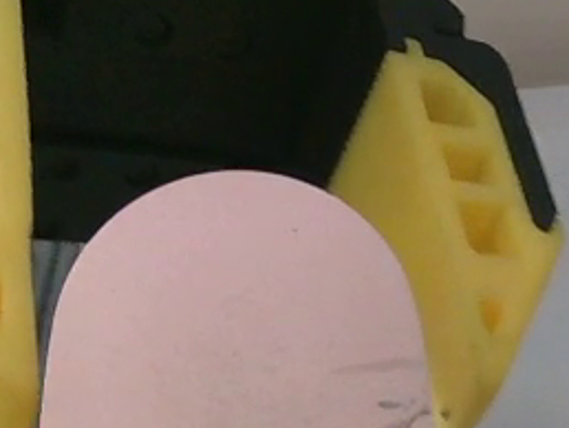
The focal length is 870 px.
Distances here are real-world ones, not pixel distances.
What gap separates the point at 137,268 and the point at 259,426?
21 mm

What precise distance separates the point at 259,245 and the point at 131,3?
7.6cm

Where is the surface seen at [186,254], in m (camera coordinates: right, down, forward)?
(-0.010, 0.004, 0.089)

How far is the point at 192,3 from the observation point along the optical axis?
0.154m

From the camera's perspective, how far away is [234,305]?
8.7cm

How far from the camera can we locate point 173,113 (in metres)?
0.165

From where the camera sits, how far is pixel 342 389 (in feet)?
0.282

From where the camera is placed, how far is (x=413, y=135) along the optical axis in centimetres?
13.9

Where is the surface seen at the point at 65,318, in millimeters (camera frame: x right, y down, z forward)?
(-23, 11, 89)

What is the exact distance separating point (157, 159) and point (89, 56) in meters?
0.024

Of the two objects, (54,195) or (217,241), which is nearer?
(217,241)

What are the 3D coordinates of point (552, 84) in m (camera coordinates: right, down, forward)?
(0.242, -0.117, 0.801)

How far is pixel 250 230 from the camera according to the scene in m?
0.091

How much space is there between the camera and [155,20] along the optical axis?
0.504ft

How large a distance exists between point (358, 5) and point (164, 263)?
0.285ft

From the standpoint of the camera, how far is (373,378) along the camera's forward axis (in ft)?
0.287

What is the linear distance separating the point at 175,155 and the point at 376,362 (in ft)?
0.291

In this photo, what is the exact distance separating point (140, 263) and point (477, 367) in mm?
54

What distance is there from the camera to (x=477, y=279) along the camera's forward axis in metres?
0.128
